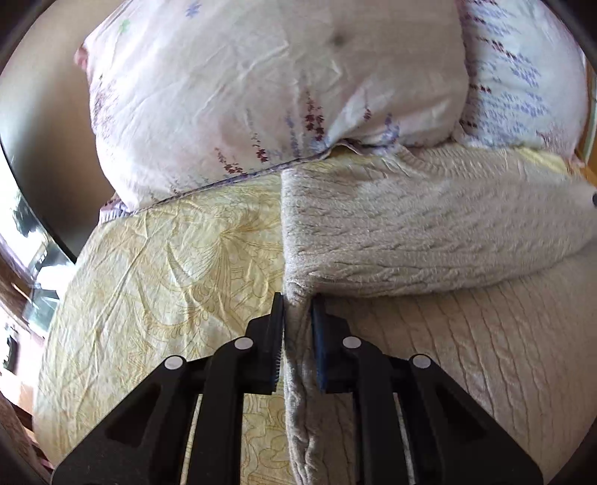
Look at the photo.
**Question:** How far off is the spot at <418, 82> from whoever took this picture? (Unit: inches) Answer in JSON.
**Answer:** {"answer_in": 7.0}

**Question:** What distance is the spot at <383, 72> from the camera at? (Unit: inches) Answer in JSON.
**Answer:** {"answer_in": 6.7}

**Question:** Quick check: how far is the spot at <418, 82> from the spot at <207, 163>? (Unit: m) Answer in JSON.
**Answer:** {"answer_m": 0.249}

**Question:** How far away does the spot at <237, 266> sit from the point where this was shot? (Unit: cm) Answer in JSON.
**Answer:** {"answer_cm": 17.8}

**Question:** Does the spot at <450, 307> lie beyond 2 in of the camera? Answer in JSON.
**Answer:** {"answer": true}

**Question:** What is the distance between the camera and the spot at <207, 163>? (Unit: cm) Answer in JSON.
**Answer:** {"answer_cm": 22.3}

